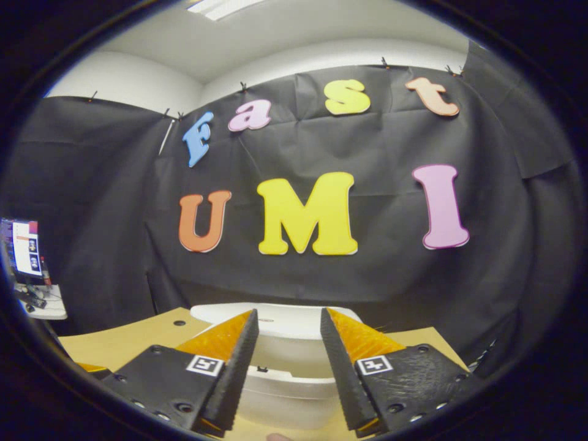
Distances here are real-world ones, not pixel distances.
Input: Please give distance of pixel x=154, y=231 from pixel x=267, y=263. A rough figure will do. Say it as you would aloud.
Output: Seven hundred eighteen millimetres.
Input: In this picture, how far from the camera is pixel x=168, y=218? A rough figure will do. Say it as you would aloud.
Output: Eight hundred seventy-six millimetres.
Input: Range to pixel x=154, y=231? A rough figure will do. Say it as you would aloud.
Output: Eight hundred eighty-six millimetres.
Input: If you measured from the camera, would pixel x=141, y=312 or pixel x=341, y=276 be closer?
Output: Pixel x=341, y=276.
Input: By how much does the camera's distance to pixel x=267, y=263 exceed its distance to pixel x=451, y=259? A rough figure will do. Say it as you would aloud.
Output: Two hundred thirty-one millimetres.
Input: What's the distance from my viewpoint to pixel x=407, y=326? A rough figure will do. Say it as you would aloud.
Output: Four hundred ninety-nine millimetres.
